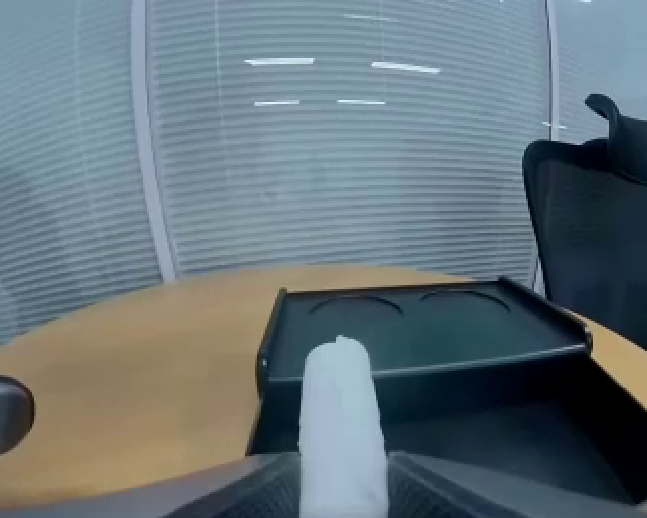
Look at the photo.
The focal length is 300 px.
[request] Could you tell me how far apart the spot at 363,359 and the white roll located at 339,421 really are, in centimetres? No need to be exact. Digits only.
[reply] 3
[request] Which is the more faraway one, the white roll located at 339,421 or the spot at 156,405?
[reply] spot at 156,405
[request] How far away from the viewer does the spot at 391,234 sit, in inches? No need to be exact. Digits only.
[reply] 30
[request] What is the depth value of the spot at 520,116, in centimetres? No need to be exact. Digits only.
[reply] 73
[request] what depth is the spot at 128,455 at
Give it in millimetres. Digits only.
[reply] 180
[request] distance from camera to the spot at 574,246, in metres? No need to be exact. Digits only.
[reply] 0.47
